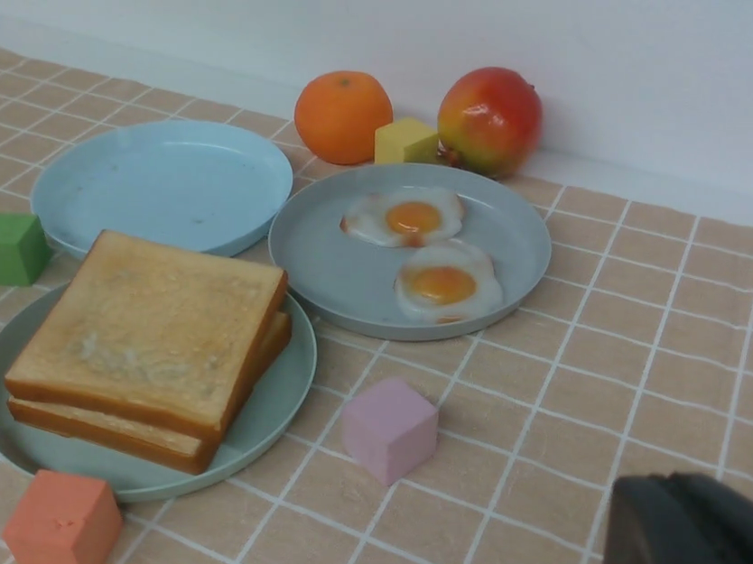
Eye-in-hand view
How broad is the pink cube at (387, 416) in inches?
It measures about 1.9 in.

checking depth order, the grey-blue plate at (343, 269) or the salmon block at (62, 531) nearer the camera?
The nearer one is the salmon block.

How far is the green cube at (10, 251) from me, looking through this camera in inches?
20.5 in from the camera.

